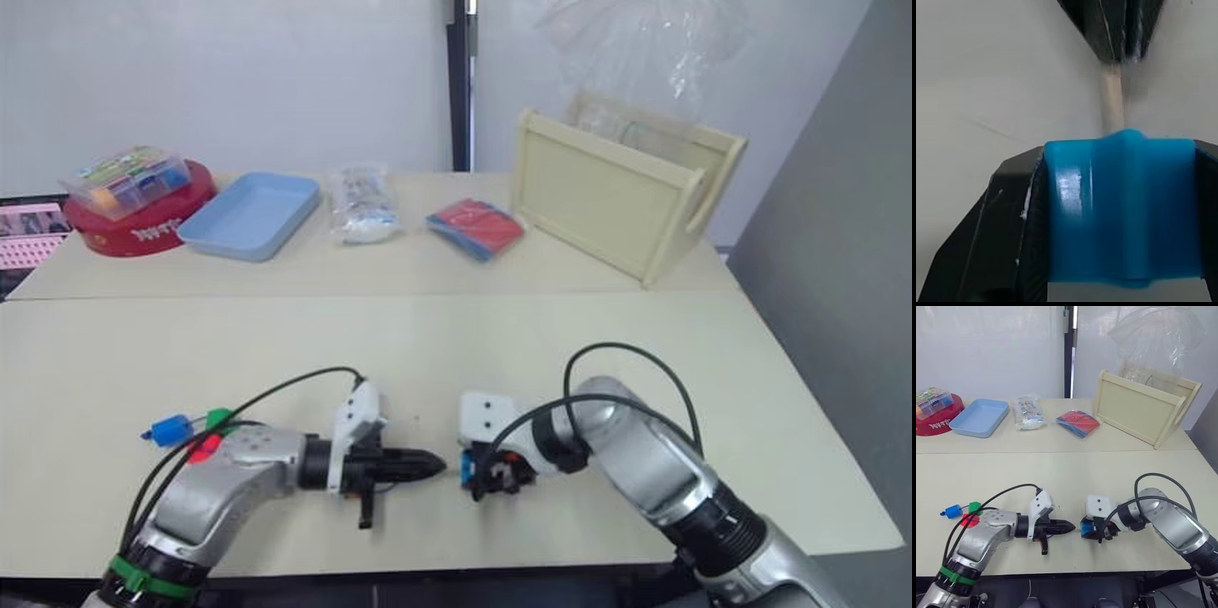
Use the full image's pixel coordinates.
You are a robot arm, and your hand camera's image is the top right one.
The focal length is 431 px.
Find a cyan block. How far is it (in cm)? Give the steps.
Location: (1124, 210)
Opposite edges: (1120, 132), (1126, 287)
Size in pixels = √((1126 − 1120)² + (287 − 132)²) = 155 px
Real size ≈ 2.9 cm
Distance = focal length × real size / size in pixels = 431 × 2.9 / 155 = 8.1 cm
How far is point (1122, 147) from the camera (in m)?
0.083
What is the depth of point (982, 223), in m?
0.068
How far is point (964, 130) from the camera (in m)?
0.109
